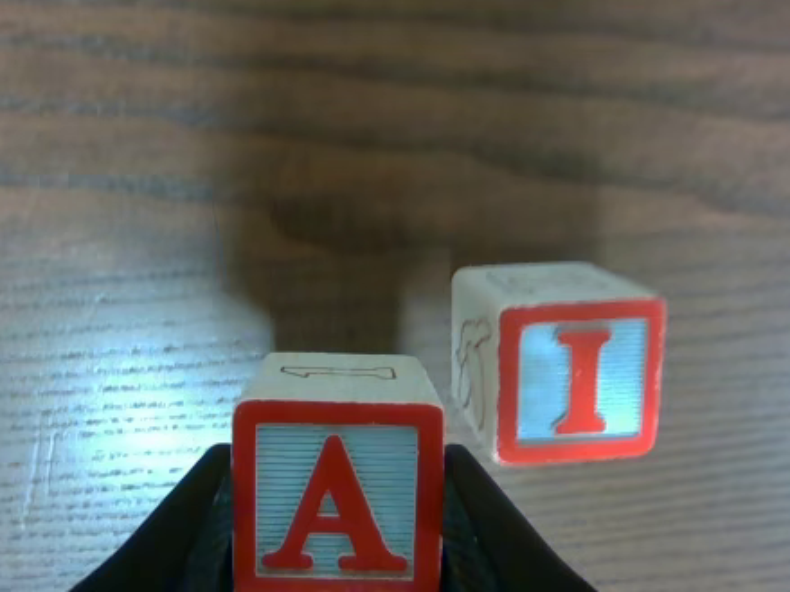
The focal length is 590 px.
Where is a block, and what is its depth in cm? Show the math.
Position in the image: (337, 421)
Edge pixels: (233, 472), (441, 472)
Size in the image = 441 − 233 = 208 px
True size ≈ 3.1 cm
Depth = focal length × true size ÷ size in the image = 590 × 3.1 ÷ 208 = 8.8 cm
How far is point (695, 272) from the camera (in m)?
0.132
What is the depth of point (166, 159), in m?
0.120
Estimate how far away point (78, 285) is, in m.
0.124
